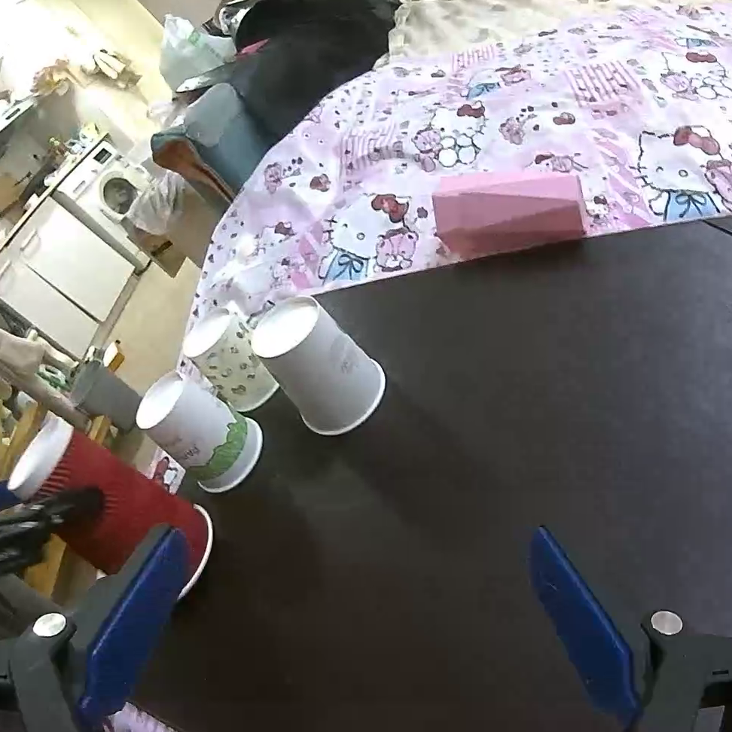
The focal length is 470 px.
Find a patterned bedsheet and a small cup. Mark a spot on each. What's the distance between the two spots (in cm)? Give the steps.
Patterned bedsheet: pixel (654, 120), depth ≈ 33.3 cm
Small cup: pixel (331, 381), depth ≈ 30.3 cm
Gap across the image ≈ 41.9 cm
Depth gap = 33.3 - 30.3 = 3.0 cm
Total distance = sqrt(gap across the image^2 + depth gap^2) = sqrt(41.9^2 + 3.0^2) = 42.0 cm
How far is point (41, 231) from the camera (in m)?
2.06
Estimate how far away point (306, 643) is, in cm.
24.7
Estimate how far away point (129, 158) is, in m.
2.55
